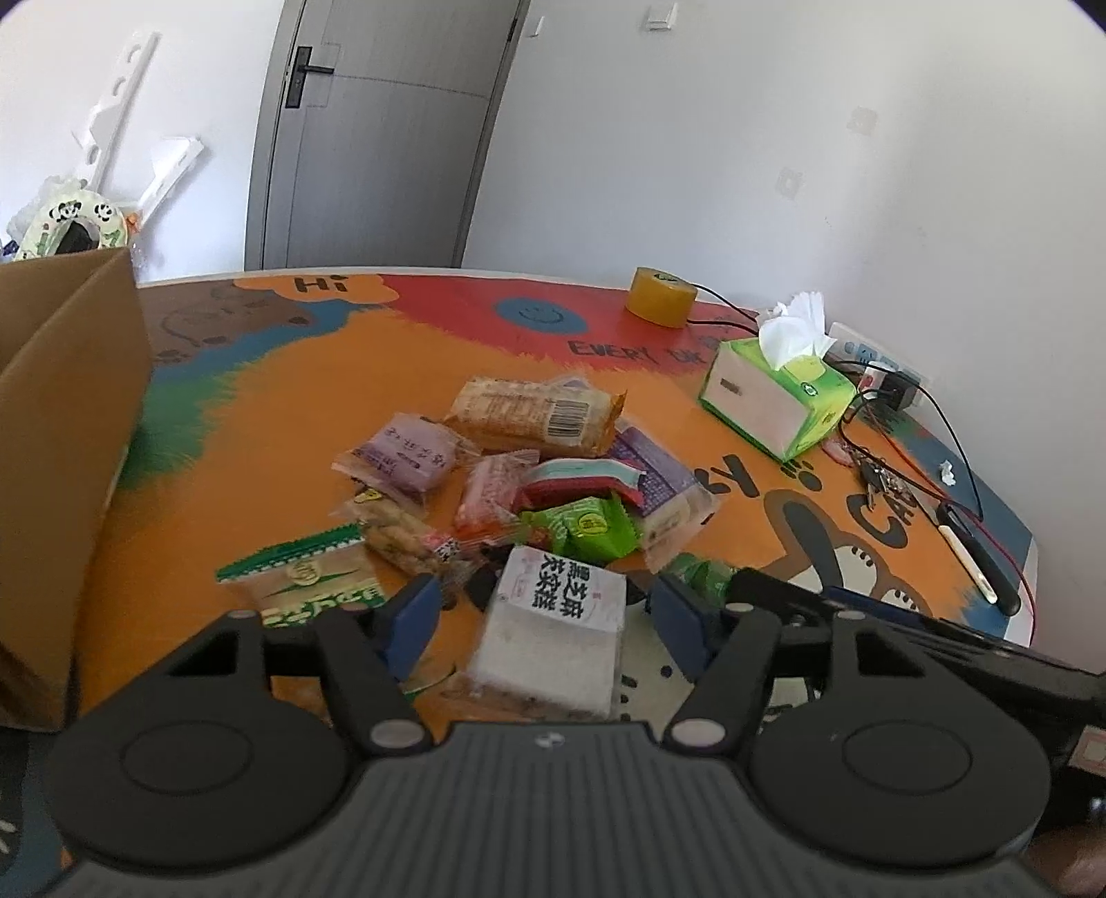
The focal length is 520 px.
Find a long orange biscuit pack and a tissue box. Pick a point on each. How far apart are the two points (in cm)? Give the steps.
Long orange biscuit pack: at (532, 412), depth: about 26.5 cm
Tissue box: at (778, 394), depth: about 36.1 cm
Difference in the image plane: about 18.4 cm
Depth difference = 36.1 - 26.5 = 9.6 cm
Straight-line distance = sqrt(difference in the image plane^2 + depth difference^2) = sqrt(18.4^2 + 9.6^2) = 20.8 cm
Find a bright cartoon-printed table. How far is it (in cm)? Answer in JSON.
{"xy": [290, 415], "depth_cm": 27.1}
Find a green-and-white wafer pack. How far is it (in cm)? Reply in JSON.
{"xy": [311, 577], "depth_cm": 16.9}
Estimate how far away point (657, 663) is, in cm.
20.3
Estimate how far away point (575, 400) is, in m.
0.27
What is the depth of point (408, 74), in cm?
137.3
